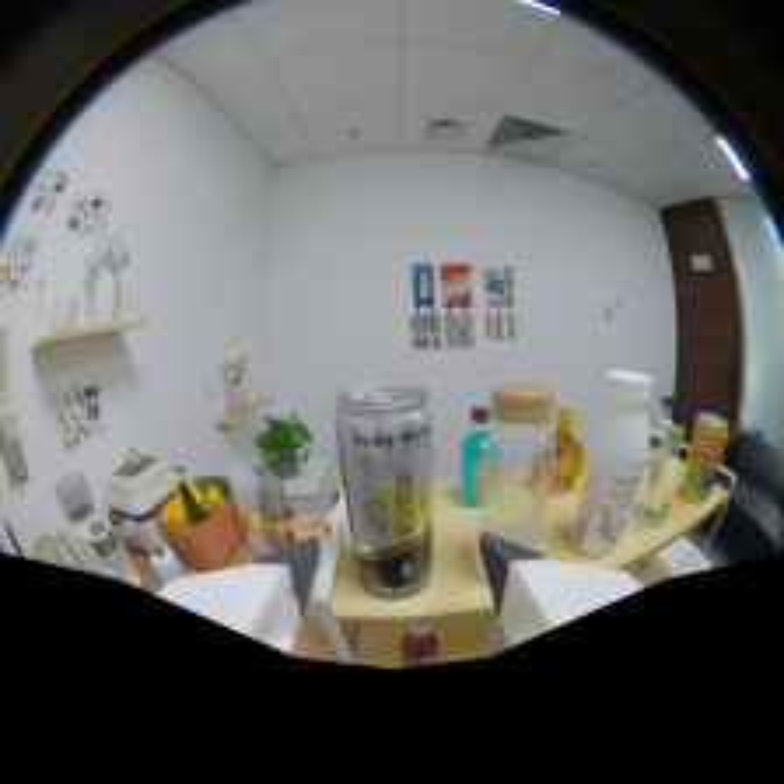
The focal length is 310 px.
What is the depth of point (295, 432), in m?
1.37
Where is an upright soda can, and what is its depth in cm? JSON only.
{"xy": [386, 491], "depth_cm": 15.5}
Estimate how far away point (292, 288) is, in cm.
189.2
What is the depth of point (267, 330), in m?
1.88
